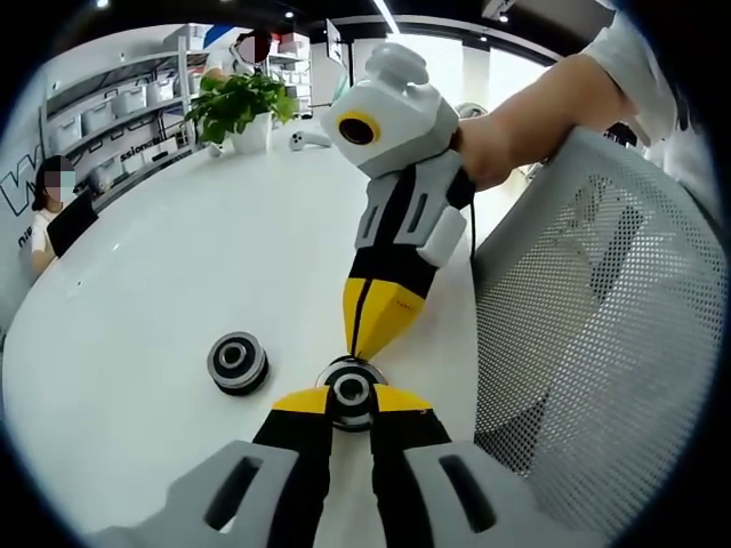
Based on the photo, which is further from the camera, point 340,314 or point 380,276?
point 340,314

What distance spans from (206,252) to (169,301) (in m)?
0.08

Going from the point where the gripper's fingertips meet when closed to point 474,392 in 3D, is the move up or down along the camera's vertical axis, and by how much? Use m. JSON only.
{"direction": "down", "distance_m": 0.019}

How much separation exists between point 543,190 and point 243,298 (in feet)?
0.97

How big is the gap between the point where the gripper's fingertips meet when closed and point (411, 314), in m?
0.05

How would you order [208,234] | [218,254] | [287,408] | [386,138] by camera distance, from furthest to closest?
[208,234], [218,254], [386,138], [287,408]

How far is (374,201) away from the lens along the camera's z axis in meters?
0.16

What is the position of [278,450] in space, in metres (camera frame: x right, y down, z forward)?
(-0.026, 0.054, 0.058)

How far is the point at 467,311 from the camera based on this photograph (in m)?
0.19

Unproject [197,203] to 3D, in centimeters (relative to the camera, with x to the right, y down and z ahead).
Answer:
(-31.6, -14.2, 37.4)

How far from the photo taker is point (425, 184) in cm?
13.1

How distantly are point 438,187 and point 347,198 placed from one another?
24.0cm

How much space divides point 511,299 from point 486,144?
5.27 inches

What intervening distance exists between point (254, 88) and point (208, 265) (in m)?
0.64

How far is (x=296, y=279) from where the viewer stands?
218 mm

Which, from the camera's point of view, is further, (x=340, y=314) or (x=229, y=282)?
(x=229, y=282)

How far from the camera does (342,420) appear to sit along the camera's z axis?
0.12 meters

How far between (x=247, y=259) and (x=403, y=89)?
0.22m

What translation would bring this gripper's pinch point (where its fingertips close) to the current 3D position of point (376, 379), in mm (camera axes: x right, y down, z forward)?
(5, 1, 16)

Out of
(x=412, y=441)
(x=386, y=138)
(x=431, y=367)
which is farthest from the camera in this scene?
(x=431, y=367)

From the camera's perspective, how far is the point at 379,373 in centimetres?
13.6

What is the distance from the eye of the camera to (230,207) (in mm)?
346

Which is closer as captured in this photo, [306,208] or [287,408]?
[287,408]

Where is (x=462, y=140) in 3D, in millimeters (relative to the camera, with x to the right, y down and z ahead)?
(72, -96, 141)

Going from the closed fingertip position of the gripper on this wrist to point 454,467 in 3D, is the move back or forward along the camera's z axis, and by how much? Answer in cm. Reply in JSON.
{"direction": "back", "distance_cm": 6.5}

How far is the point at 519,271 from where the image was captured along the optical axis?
0.19 meters

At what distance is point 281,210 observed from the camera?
322 mm
